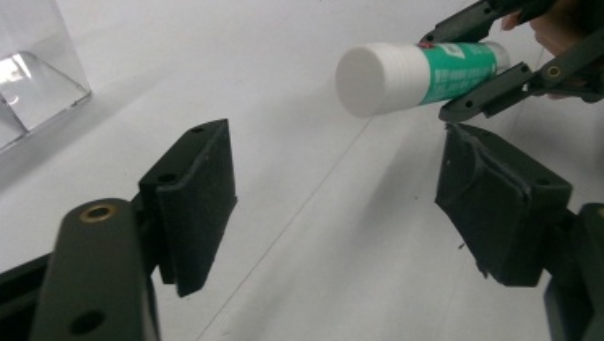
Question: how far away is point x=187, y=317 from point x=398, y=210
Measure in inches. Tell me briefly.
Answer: Close to 4.9 in.

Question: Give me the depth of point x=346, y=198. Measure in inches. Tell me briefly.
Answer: 8.0 in from the camera.

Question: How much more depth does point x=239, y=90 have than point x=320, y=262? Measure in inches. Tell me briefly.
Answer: My estimate is 2.4 in.

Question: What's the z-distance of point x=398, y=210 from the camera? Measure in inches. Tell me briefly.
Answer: Roughly 8.0 in from the viewpoint.

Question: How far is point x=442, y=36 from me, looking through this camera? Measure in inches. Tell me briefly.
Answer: About 6.5 in from the camera.

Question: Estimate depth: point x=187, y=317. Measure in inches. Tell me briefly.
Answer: Roughly 6.0 in.

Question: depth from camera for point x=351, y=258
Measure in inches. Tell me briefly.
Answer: 7.2 in.

